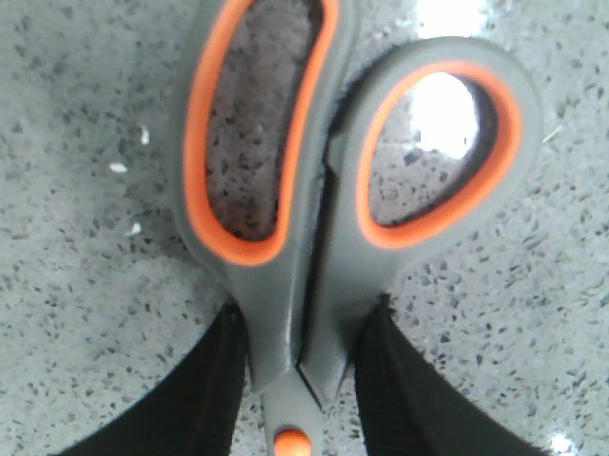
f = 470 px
- Find the depth of the spot at 46,383. Report lengths in cm.
- 13.4 cm
- At what distance from the camera does the spot at 91,30 appear, in cm?
- 10.7 cm
- Please determine how far apart the spot at 5,31 and the spot at 476,134 are. Report lengths in cm.
- 11.0 cm
